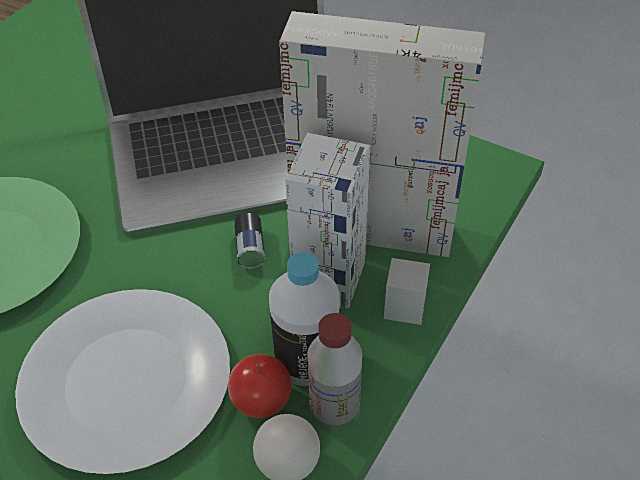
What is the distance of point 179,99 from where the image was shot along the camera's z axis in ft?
3.676

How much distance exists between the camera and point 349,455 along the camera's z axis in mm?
798

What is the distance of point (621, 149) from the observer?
2.312 m

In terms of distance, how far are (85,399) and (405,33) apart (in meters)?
0.499

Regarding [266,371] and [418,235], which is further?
[418,235]

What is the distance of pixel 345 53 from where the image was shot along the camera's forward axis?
772 millimetres

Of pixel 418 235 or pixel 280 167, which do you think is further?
pixel 280 167

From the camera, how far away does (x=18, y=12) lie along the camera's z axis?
131.8cm

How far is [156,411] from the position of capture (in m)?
0.828

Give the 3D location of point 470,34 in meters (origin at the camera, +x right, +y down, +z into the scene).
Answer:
(0.147, -0.201, 0.780)

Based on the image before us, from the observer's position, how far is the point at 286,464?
737mm

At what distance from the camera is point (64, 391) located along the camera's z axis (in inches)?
33.26

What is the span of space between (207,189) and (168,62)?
19.5 cm

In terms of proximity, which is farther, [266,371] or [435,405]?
[435,405]

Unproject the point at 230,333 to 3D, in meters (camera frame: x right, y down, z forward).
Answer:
(-0.100, 0.105, 0.895)

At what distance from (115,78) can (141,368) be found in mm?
426

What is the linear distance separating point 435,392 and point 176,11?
1.086 m
